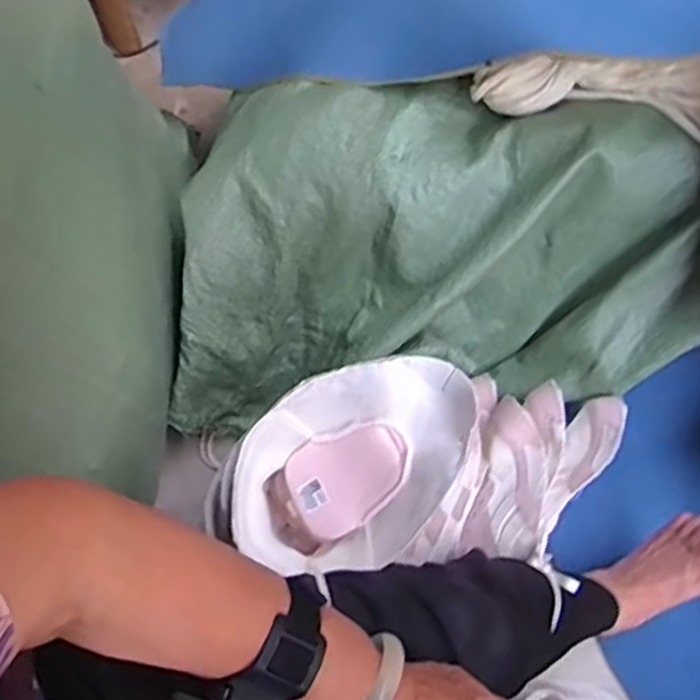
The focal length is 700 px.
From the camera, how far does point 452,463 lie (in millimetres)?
553

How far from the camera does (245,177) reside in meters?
0.758

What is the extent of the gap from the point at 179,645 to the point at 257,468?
10.91 inches

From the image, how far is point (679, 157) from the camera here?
0.720 m

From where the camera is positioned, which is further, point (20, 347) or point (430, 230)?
point (430, 230)

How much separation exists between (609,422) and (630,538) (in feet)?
0.689

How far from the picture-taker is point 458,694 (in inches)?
16.27

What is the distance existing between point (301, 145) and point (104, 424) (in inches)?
13.85

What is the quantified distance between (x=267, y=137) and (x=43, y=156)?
272 millimetres

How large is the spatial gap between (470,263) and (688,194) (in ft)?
0.787

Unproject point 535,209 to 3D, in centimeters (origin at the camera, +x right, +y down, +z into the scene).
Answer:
(18.9, -14.3, 71.7)

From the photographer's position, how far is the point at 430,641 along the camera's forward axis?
47.7 centimetres

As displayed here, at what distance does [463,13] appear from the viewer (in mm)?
762

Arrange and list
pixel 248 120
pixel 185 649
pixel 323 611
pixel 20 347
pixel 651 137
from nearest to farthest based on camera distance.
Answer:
pixel 185 649, pixel 323 611, pixel 20 347, pixel 651 137, pixel 248 120

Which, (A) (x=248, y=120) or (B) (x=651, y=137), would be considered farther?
(A) (x=248, y=120)

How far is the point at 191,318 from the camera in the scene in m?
0.788

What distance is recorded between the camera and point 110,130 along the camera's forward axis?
0.661 m

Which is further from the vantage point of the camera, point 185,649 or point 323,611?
point 323,611

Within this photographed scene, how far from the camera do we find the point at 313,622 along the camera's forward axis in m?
0.385

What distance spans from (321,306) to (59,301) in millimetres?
348

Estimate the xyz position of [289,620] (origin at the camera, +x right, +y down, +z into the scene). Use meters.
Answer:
(-0.032, 0.143, 0.373)

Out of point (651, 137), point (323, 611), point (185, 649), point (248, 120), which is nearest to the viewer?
point (185, 649)

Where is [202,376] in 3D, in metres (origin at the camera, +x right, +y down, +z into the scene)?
(-0.171, 0.031, 0.819)
